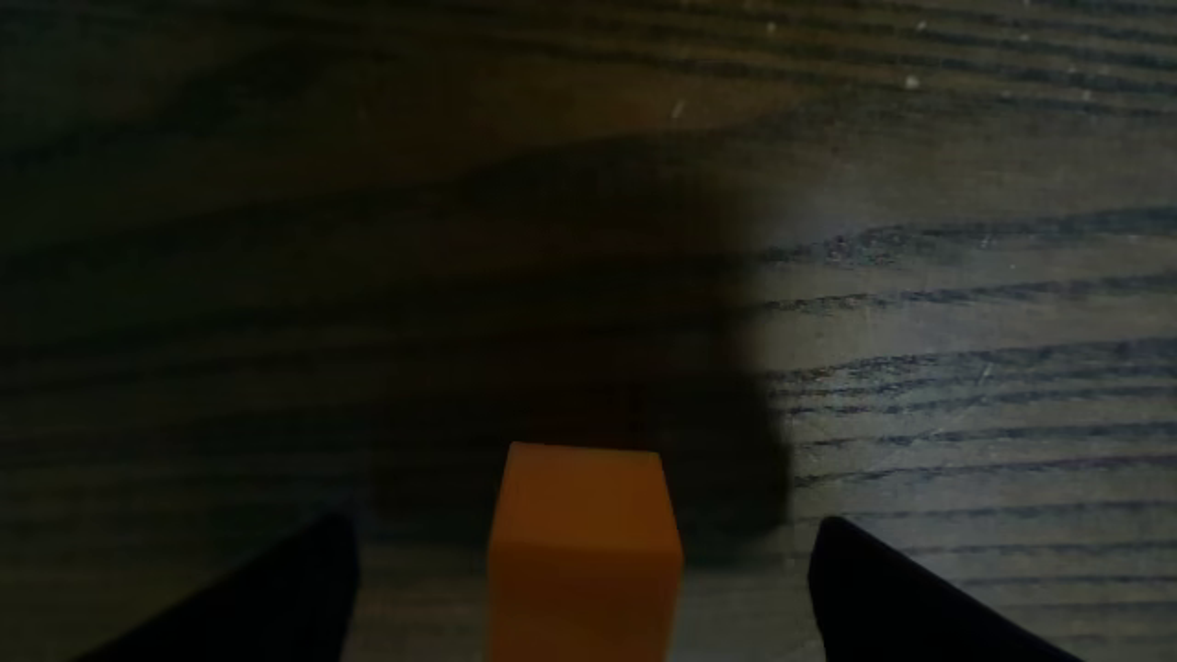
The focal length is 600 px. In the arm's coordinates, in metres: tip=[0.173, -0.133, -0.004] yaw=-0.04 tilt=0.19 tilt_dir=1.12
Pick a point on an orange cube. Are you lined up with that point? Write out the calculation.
Orange cube: pixel (583, 541)
Going straight down, the gripper lands at: (576, 553)
Offset right in the image: about 0.000 m
Offset up in the image: about 0.016 m
Image right, in the arm's axes = (cos(yaw), sin(yaw)) = (cos(-0.04), sin(-0.04)) = (0.999, -0.040)
Image up, in the arm's axes = (-sin(yaw), cos(yaw)) = (0.040, 0.999)
Move = offset right * image right + offset up * image up = 0.000 * (0.999, -0.040) + 0.016 * (0.040, 0.999) = (0.001, 0.016) m
New position = tip + move = (0.173, -0.133) + (0.001, 0.016) = (0.174, -0.117) m
Distance to move = sqrt(0.001^2 + 0.016^2) = 0.016 m
Lined up (within 0.02 m)? 0.016 < 0.02, so yes
